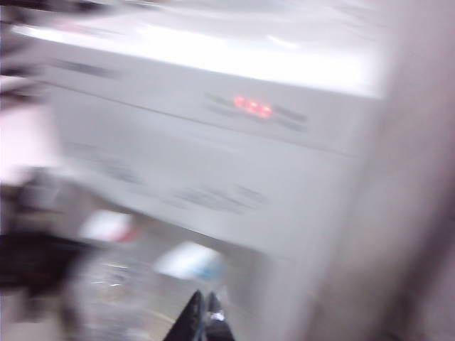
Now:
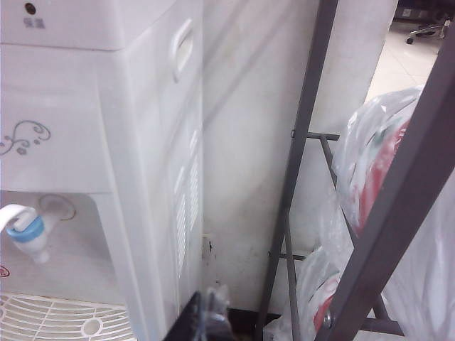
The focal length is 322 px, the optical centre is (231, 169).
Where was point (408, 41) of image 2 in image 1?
out of view
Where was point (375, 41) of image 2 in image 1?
out of view
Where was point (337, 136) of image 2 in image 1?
out of view
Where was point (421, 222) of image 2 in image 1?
out of view
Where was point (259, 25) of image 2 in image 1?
[424, 106]
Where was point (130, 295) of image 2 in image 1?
out of view
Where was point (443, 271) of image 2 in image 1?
out of view
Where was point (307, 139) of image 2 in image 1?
out of view
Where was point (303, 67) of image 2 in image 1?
out of view
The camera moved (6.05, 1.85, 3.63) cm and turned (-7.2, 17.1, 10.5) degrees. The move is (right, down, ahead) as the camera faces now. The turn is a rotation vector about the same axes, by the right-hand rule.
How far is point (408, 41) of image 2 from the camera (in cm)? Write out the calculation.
Same point in image 1: out of view, so can't triangulate
Depth ≈ 328.7 cm
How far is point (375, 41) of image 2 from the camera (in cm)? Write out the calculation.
Same point in image 1: out of view, so can't triangulate
Depth ≈ 43.4 cm
